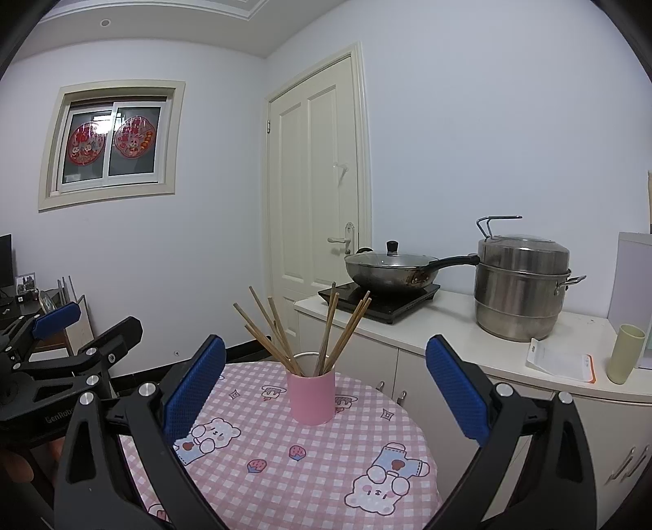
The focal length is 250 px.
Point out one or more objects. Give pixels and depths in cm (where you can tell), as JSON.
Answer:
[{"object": "steel steamer pot", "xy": [522, 289], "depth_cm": 44.2}, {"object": "lidded wok", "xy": [391, 273], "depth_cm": 69.3}, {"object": "white counter", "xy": [450, 336]}, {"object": "pale green cup", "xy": [625, 352]}, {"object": "pink cup", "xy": [311, 398], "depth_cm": 36.3}, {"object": "round table", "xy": [408, 480]}]

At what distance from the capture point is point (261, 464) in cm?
28.0

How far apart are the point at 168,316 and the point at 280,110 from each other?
1.654 m

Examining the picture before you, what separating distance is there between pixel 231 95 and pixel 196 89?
0.967ft

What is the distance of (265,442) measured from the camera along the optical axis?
1.073 ft

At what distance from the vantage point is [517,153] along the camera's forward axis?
24.66 inches

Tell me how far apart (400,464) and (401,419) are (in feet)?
0.346

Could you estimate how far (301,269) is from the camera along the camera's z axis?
1606mm

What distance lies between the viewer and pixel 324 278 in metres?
1.459

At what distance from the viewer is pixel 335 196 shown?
1.308 m

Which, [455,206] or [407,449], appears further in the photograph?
[455,206]

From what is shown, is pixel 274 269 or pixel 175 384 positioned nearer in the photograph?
pixel 175 384

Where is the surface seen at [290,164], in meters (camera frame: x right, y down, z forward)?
(-0.224, -0.669, 1.553)

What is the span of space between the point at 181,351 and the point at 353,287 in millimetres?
1419

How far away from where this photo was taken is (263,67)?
5.378 ft

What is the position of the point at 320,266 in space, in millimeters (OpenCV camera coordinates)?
(-26, 3, 1473)

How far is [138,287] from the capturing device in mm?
1301

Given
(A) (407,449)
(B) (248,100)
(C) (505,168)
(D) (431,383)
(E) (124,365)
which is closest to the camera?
(A) (407,449)
